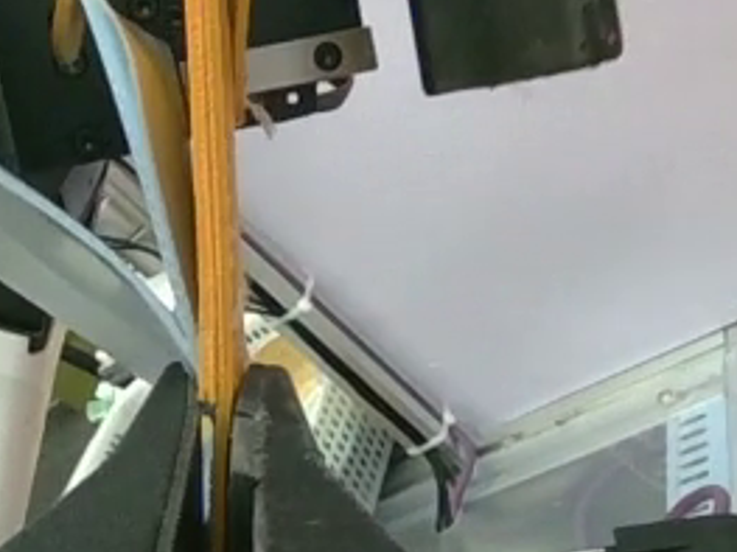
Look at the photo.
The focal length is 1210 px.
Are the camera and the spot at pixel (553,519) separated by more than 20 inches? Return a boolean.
True
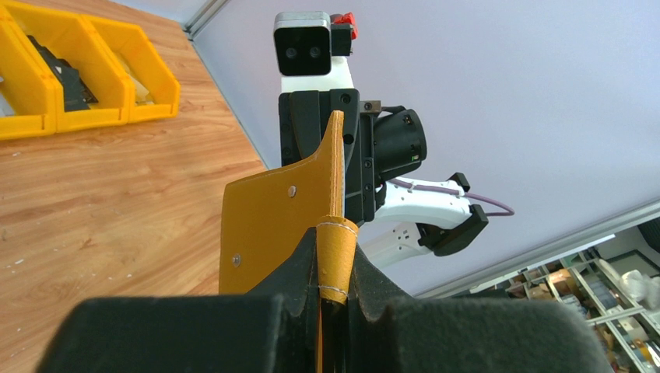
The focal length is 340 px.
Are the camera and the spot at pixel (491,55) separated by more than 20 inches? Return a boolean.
True
